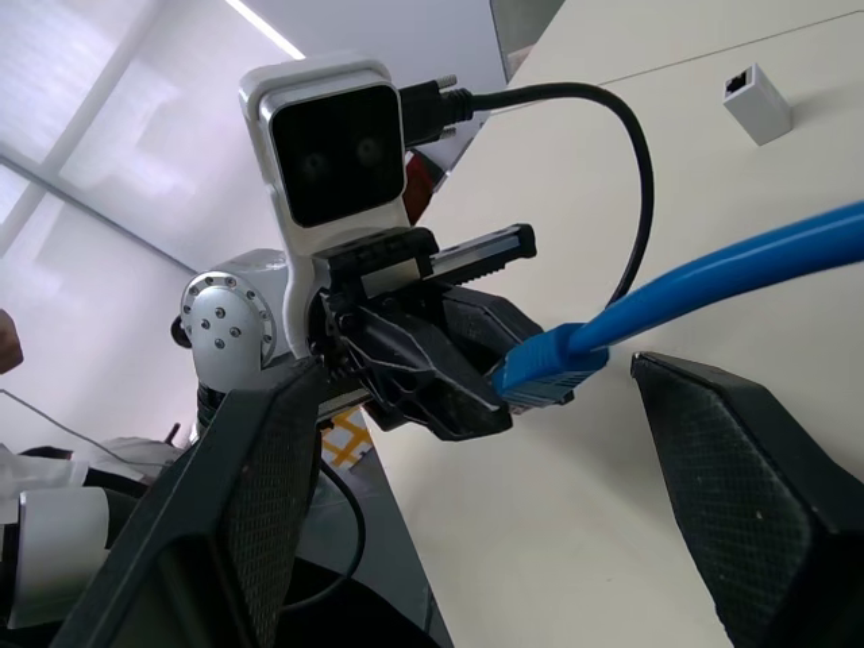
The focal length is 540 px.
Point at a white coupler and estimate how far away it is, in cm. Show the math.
Location: (756, 104)
Opposite edges: (734, 77), (780, 135)
Size in pixels = sqrt((780 - 734)**2 + (135 - 77)**2) = 74 px
Physical size ~ 3.8 cm
Depth = focal length * physical size / size in pixels = 540 * 3.8 / 74 = 27.7 cm
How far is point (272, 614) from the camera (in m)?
0.070
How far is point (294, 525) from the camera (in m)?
0.081
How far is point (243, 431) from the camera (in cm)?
7.0
